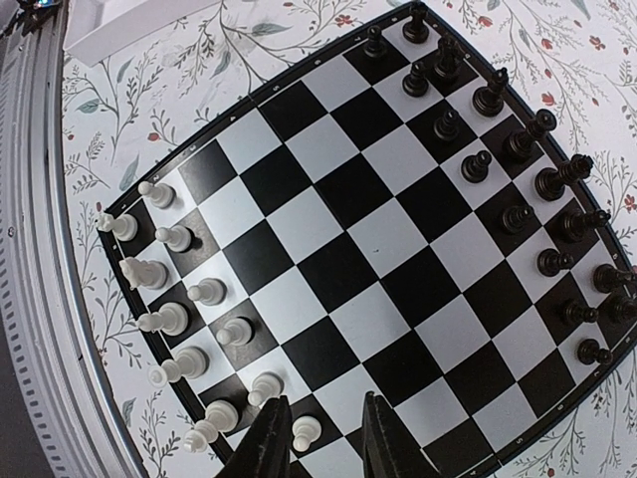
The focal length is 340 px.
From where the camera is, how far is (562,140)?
0.184m

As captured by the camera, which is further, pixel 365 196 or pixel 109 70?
pixel 109 70

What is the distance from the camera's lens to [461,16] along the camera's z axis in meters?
0.206

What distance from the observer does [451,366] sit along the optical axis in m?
0.163

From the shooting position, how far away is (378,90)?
189mm

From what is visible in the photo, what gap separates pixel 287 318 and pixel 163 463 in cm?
15.7

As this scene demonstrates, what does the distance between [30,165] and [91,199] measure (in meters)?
0.115

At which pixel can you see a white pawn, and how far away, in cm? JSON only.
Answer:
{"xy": [306, 433], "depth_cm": 15.8}

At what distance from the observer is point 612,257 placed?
6.09 inches

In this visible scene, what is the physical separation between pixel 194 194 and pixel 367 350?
0.441ft

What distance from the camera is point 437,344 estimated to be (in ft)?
0.542

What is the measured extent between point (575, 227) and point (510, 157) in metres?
0.055

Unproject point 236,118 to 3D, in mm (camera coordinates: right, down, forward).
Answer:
(-52, -74, 200)

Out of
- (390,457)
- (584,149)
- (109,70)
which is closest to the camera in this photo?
(390,457)

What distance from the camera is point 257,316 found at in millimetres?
180

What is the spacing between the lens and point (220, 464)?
0.616 ft

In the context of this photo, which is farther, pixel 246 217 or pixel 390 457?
pixel 246 217

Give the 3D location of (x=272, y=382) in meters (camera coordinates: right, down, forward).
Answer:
(-0.025, 0.078, 0.168)
